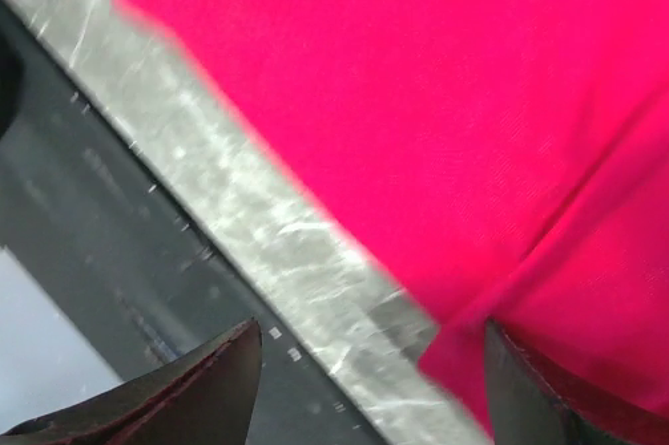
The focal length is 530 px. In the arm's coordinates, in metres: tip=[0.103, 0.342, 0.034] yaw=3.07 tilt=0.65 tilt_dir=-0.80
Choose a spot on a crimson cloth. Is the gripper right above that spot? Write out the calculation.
Crimson cloth: at (556, 138)
Spot straight below the gripper: (406, 299)
Error right in the image ≈ 0.040 m
Error up in the image ≈ 0.056 m
Image right, in the arm's axes = (cos(yaw), sin(yaw)) = (cos(3.07), sin(3.07)) = (-0.997, 0.072)
Image up, in the arm's axes = (-sin(yaw), cos(yaw)) = (-0.072, -0.997)
Move = error right * image right + error up * image up = 0.040 * (-0.997, 0.072) + 0.056 * (-0.072, -0.997) = (-0.044, -0.053) m
Goal = tip + move = (0.103, 0.342) + (-0.044, -0.053) = (0.059, 0.289) m
Length of the move = sqrt((-0.044)^2 + (-0.053)^2) = 0.069 m
Lined up (within 0.02 m)? 0.069 >= 0.02, so no
